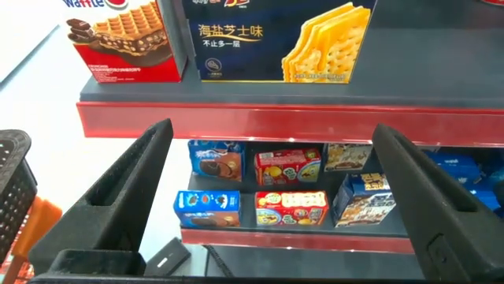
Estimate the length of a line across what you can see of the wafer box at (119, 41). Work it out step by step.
Physical span: about 9.1 cm
Edges: (72, 41), (169, 41)
Span in pixels = 169 - 72 = 97 px
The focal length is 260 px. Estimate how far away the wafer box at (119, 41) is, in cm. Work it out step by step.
Depth = focal length * physical span / span in pixels = 260 * 9.1 / 97 = 24.4 cm
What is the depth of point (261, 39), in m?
0.23
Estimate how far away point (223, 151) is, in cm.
61.0
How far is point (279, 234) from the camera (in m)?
0.61
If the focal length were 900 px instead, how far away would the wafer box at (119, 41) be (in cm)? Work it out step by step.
Depth = focal length * physical span / span in pixels = 900 * 9.1 / 97 = 84.4 cm
